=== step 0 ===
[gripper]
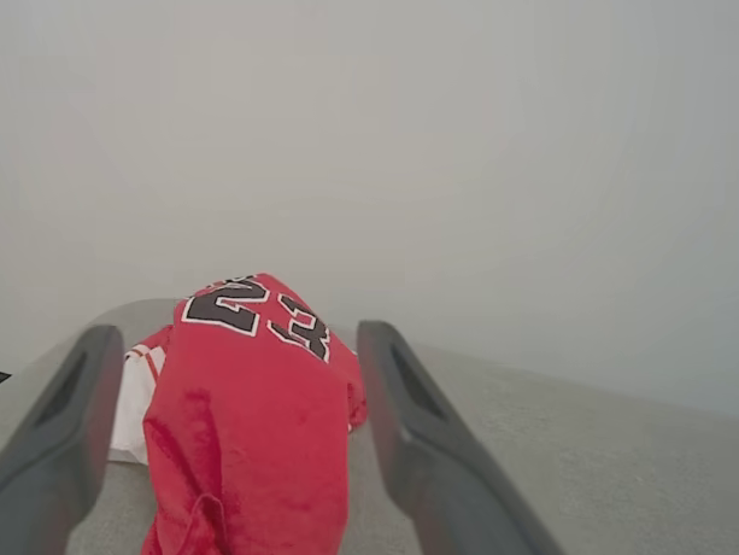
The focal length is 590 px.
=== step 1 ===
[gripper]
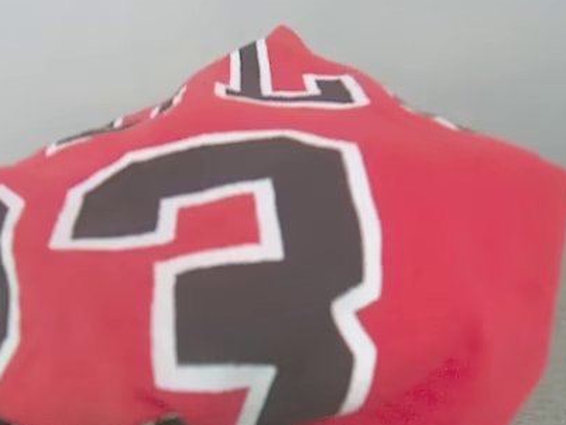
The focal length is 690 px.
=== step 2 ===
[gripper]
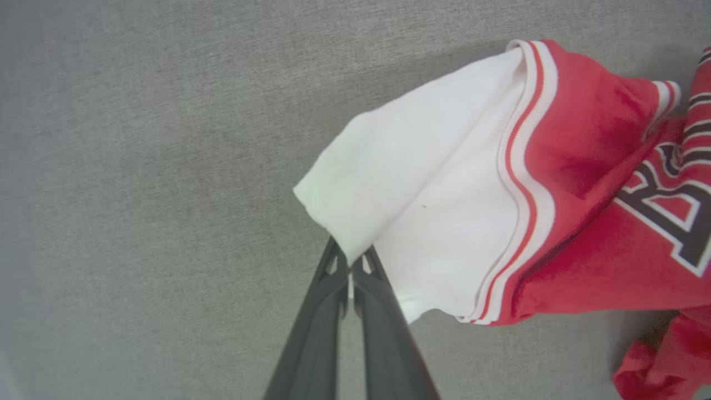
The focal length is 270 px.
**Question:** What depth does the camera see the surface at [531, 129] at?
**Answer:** About 15.0 centimeters

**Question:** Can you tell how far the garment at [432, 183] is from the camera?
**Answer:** About 14.8 centimeters

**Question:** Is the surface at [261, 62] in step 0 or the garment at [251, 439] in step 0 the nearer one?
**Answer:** The garment at [251, 439] in step 0

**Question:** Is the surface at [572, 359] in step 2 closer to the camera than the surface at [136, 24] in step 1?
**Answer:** Yes

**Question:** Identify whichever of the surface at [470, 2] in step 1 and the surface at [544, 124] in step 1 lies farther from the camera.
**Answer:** The surface at [544, 124] in step 1

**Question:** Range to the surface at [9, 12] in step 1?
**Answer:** About 51.2 centimeters

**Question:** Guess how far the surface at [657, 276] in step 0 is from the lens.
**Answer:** About 77.5 centimeters

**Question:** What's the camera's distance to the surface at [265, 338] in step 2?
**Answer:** About 19.0 centimeters

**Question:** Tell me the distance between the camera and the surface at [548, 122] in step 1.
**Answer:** About 61.2 centimeters

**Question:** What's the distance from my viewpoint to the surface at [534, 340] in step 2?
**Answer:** About 18.2 centimeters

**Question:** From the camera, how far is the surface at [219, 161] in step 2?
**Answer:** About 18.0 centimeters

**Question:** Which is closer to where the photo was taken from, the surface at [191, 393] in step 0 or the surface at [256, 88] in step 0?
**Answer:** The surface at [191, 393] in step 0

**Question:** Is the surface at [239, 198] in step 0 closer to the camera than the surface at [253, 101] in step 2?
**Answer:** No

